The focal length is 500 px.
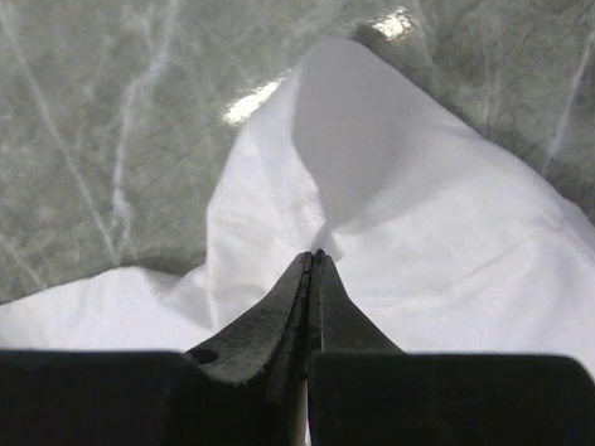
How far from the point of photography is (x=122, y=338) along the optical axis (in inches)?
14.50

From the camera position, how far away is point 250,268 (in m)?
0.25

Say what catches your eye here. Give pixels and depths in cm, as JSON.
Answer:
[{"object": "sleeve cloth", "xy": [422, 231], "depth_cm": 20.6}]

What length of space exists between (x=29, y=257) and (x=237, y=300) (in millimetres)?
207

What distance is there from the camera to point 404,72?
0.18m

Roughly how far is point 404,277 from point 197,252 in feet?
0.40

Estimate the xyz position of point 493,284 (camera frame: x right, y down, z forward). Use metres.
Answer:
(0.082, 0.026, 0.202)

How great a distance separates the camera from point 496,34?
0.16 meters

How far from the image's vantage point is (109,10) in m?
0.24

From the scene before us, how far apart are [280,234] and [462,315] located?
91 mm

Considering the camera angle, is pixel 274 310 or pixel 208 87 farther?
pixel 208 87

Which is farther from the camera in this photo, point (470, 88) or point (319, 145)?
point (319, 145)

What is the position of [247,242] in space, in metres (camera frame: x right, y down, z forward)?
(-0.024, 0.009, 0.243)

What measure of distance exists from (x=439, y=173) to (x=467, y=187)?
0.039ft

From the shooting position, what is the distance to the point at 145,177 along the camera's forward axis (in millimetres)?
278

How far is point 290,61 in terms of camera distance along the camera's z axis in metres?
0.20

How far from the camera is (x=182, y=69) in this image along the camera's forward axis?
9.10 inches
